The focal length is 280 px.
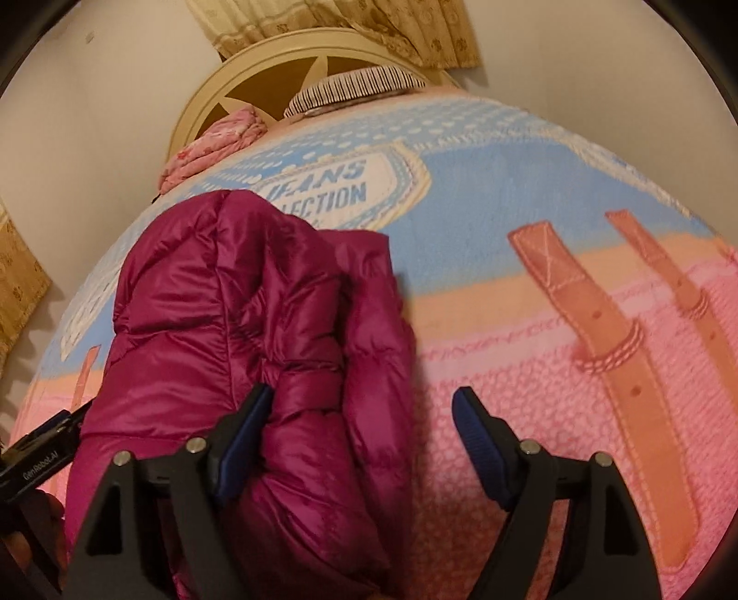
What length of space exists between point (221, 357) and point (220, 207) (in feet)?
0.297

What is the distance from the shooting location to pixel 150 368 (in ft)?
0.373

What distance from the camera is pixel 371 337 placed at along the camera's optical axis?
0.129 meters

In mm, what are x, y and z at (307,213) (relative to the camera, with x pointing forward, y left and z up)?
(318, 63, 120)

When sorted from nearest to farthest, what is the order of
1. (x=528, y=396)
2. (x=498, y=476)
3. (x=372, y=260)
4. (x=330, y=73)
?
(x=498, y=476), (x=528, y=396), (x=372, y=260), (x=330, y=73)

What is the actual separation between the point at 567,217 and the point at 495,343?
0.160m

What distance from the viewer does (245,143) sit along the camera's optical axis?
1005 millimetres

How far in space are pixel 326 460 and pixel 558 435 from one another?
0.106 meters

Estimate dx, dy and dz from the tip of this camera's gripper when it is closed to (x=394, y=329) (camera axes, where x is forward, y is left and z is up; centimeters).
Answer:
(0.1, -1.4, 3.0)

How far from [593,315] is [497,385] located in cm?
8.2

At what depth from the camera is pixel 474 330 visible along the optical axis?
157 mm

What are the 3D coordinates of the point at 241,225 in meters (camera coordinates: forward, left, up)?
(0.137, 0.063, 0.048)

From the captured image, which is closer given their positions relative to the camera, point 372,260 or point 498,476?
point 498,476

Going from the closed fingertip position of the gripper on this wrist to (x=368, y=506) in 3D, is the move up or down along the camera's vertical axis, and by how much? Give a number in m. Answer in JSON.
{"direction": "down", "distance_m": 0.036}

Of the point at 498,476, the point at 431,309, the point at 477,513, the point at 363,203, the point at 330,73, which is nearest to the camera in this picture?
the point at 498,476

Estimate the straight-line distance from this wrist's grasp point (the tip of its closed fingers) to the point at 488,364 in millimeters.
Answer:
70

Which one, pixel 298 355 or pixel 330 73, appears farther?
pixel 330 73

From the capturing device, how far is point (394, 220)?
25.8cm

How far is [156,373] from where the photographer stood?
11.2 centimetres

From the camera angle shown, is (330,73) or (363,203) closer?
(363,203)

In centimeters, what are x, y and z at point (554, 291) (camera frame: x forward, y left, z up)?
(15.4, -12.8, 1.6)

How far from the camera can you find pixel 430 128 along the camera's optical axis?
0.456 m

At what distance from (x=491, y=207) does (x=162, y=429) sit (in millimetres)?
294

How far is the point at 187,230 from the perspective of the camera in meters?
0.142

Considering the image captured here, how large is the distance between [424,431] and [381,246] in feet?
0.343

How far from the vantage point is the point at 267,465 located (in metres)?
0.089

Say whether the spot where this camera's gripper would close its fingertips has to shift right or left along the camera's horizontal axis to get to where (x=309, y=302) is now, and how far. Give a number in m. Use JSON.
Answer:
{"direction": "left", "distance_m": 0.024}
